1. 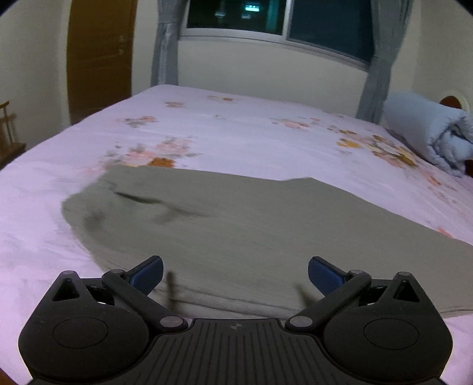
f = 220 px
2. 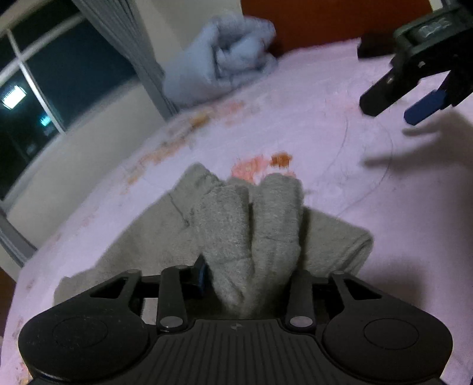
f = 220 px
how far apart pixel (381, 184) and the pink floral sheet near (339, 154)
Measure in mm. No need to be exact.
76 mm

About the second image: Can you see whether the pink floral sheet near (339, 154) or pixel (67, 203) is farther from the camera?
pixel (67, 203)

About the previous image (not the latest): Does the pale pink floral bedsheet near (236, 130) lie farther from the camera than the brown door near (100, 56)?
no

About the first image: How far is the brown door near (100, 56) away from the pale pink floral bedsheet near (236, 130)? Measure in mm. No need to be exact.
1781 mm

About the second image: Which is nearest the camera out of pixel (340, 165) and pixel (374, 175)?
pixel (374, 175)

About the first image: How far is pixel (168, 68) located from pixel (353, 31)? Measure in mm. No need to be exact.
1504 mm

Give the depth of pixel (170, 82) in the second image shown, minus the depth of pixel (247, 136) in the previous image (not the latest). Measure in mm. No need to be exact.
469 mm

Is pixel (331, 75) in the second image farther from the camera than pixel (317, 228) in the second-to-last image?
yes

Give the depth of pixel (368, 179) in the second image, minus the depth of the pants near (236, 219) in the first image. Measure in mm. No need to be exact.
-75 mm

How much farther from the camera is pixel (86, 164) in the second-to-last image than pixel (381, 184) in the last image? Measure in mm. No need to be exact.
178 mm

